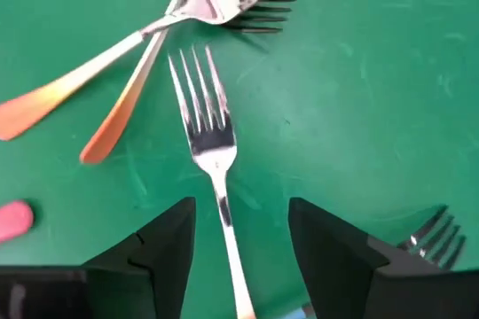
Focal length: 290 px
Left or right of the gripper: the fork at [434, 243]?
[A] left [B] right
B
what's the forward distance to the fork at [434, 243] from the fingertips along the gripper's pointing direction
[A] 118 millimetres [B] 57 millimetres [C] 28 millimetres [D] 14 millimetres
C
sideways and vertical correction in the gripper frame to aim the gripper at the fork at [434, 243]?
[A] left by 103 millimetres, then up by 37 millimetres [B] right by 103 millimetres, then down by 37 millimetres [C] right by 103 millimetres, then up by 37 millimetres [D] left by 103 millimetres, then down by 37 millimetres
B
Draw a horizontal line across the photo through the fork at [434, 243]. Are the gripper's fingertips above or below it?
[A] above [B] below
A
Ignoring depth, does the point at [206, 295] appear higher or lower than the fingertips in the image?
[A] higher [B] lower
B
